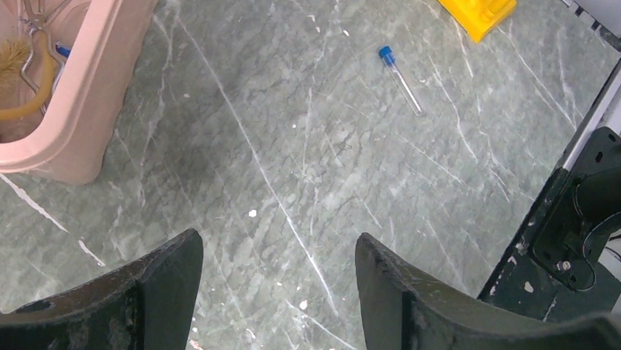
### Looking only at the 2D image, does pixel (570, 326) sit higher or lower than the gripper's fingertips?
Lower

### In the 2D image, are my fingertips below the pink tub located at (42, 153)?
Yes

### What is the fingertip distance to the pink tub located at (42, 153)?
Approx. 14.1 centimetres

